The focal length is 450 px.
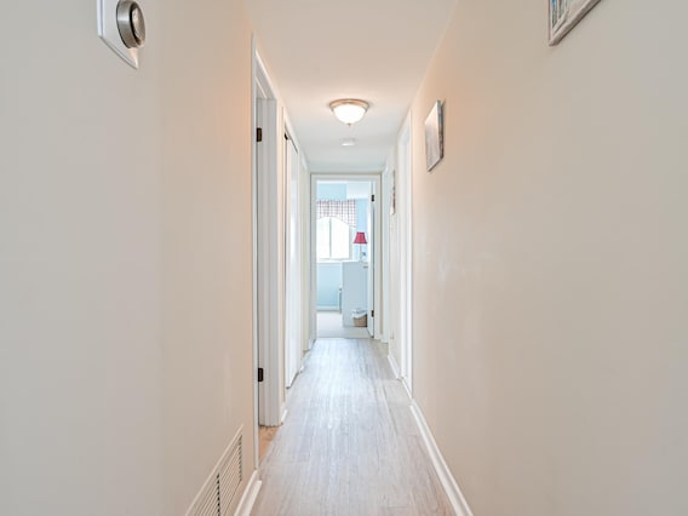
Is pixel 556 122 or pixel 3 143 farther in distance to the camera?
pixel 556 122

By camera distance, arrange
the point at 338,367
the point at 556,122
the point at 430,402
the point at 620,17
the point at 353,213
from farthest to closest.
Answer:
the point at 353,213 > the point at 338,367 > the point at 430,402 > the point at 556,122 > the point at 620,17

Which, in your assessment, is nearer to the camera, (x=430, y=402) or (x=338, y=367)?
(x=430, y=402)

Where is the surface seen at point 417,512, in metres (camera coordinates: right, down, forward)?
(0.33, 1.16, 2.03)

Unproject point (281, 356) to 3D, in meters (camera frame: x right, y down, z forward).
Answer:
(-0.44, 0.70, 3.21)

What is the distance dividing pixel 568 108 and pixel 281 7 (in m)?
1.56

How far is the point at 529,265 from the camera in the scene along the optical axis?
1.22 meters

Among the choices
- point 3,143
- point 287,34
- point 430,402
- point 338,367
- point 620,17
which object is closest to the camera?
point 3,143

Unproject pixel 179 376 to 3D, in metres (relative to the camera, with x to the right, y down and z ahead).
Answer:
(-0.45, 0.32, 1.23)

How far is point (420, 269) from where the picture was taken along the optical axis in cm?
313

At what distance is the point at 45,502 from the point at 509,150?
1.38m

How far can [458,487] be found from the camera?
2.03 meters

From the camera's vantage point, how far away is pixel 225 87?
5.69ft

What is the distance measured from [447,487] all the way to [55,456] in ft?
6.40

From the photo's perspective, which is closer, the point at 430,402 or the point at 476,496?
the point at 476,496

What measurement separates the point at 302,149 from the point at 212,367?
12.0 feet

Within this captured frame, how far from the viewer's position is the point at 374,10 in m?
2.07

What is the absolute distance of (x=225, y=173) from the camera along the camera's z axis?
175 centimetres

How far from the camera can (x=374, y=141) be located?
4.57m

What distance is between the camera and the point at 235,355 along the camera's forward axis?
1909 millimetres

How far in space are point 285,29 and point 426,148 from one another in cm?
107

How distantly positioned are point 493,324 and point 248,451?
133cm

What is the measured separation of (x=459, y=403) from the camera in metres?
2.02
